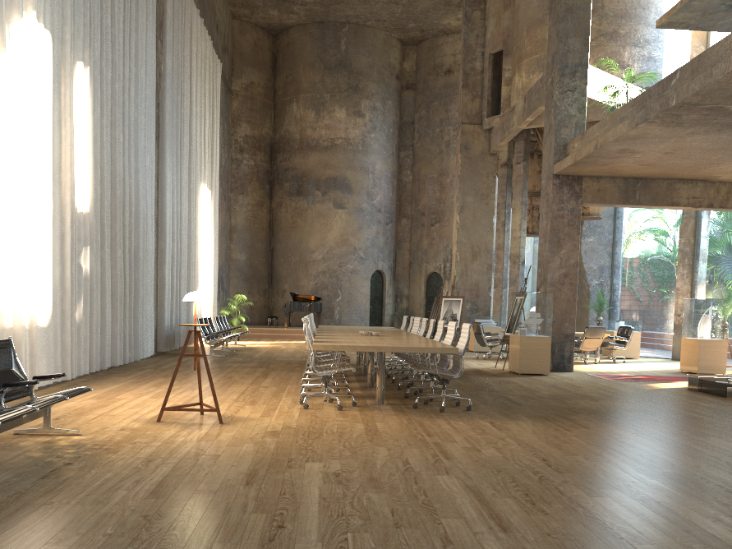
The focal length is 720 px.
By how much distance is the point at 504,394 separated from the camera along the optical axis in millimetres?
10126

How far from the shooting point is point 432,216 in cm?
2852

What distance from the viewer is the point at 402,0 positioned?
25802mm

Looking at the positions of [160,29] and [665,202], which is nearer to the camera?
[665,202]

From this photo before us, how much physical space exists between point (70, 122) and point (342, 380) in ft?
16.4

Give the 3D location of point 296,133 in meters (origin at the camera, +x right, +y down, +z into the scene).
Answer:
(-2.62, -5.24, 28.10)

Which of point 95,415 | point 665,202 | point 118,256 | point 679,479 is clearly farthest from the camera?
point 665,202

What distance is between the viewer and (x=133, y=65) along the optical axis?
43.9 ft

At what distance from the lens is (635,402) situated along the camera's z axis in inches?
377

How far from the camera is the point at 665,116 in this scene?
32.8ft

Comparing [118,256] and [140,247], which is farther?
[140,247]

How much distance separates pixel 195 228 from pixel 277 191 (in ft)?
32.2

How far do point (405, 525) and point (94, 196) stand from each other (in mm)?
8597

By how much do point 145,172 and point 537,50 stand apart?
9.96m

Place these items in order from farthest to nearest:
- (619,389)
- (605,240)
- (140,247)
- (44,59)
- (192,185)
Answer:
(605,240), (192,185), (140,247), (619,389), (44,59)

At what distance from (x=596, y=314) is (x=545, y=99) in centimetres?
803

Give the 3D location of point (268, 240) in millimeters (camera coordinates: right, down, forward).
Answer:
(-3857, -1310, 28949)

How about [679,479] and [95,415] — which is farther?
[95,415]

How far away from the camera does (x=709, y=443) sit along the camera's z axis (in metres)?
6.58

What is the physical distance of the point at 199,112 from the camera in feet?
65.4

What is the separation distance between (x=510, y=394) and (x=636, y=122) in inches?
169

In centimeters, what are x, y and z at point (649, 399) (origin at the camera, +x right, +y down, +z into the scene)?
(400, 175, 1000)

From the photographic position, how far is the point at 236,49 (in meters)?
27.9
